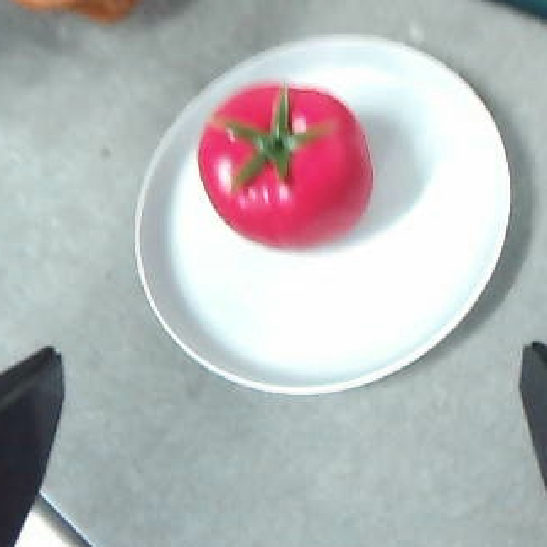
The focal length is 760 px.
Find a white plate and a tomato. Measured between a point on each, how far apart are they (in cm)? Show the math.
White plate: pixel (333, 316), depth ≈ 35.2 cm
Tomato: pixel (284, 162), depth ≈ 32.8 cm
Gap across the image ≈ 7.4 cm
Depth gap = 35.2 - 32.8 = 2.4 cm
Straight-line distance = sqrt(gap across the image^2 + depth gap^2) = sqrt(7.4^2 + 2.4^2) = 7.8 cm
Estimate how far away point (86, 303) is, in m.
0.399
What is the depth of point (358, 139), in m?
0.340
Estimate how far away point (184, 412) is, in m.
0.358
